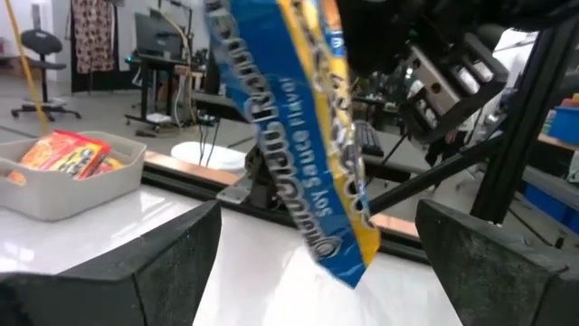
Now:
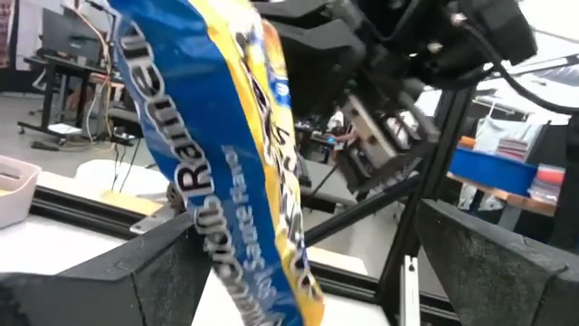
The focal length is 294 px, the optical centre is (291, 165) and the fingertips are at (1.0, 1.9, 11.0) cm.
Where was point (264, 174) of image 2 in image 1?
[314, 100]
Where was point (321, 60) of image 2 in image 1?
[381, 14]
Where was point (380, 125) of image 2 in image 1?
[444, 72]
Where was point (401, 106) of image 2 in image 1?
[466, 49]
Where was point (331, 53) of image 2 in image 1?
[391, 5]
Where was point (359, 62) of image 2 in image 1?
[419, 9]
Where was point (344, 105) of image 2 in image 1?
[407, 58]
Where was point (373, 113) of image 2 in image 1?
[436, 61]
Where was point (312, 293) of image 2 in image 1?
[365, 220]
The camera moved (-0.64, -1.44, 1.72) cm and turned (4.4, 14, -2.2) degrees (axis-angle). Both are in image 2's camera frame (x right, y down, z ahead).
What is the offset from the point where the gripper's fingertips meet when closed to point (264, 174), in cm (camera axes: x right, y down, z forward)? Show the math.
In image 1: (314, 100)
Lens distortion: small
Corrected for the turn = (314, 100) rotated by (-4.4, -14, 2.2) degrees = (244, 122)
Parallax in y = 122 - 174 = -52 px
Pixels from centre = 122 - 165 = -43 px
Depth = (focal length · move down - pixels from centre · move ahead) / parallax = (294 · (-1.44) - (-43) · 1.72) / (-52) = (-423.36 - (-73.96)) / (-52) = -349.4 / (-52) = 6.7 cm
Right of the camera = (x - centre x) · depth / focal length = (264 - 291) · 6.7 / 294 = -0.6 cm
Down from the camera = (y - centre y) · depth / focal length = (174 - 165) · 6.7 / 294 = 0.2 cm
From the fingertips = (right, down, depth) - fingertips = (-0.6, 0.2, 6.7) - (1.0, 1.9, 11.0) = (-1.6, -1.7, -4.3) cm
Would closing now pinch that exact spot? no
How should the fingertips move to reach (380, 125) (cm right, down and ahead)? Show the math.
In image 1: (444, 72)
Lens distortion: small
Corrected for the turn = (444, 72) rotated by (-4.4, -14, 2.2) degrees = (362, 107)
Parallax in x = 362 - 380 = -18 px
Pixels from centre = 362 - 291 = 71 px
Depth = (focal length · move right - pixels from centre · move ahead) / parallax = (294 · (-0.64) - 71 · 1.72) / (-18) = (-188.16 - 122.12) / (-18) = -310.28 / (-18) = 17.2 cm
Right of the camera = (x - centre x) · depth / focal length = (380 - 291) · 17.2 / 294 = 5.2 cm
Down from the camera = (y - centre y) · depth / focal length = (125 - 165) · 17.2 / 294 = -2.3 cm
From the fingertips = (right, down, depth) - fingertips = (5.2, -2.3, 17.2) - (1.0, 1.9, 11.0) = (4.2, -4.2, 6.2) cm
Would closing now pinch that exact spot? no
